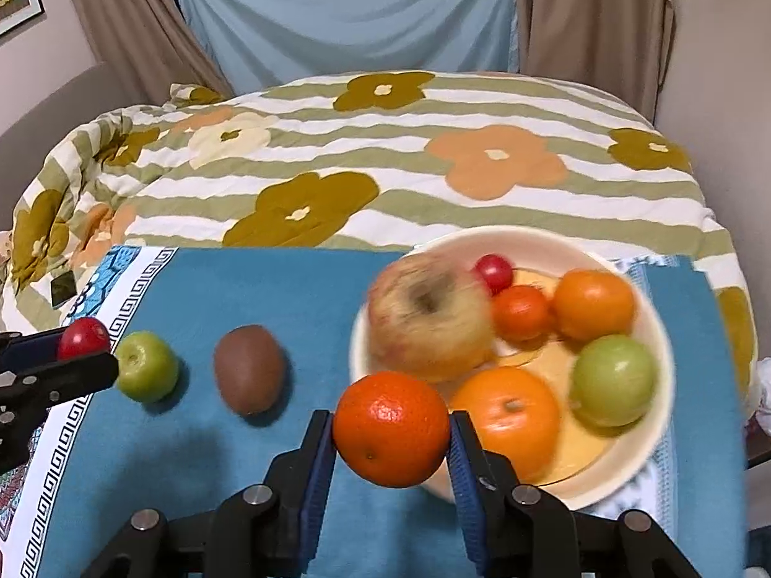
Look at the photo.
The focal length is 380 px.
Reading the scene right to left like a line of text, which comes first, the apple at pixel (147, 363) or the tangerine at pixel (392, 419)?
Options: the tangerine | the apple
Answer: the tangerine
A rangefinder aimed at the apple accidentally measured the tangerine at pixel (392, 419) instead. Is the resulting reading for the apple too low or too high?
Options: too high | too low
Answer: too low
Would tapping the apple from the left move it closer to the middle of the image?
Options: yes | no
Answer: yes
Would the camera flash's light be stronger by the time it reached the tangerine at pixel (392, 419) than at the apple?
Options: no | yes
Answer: yes
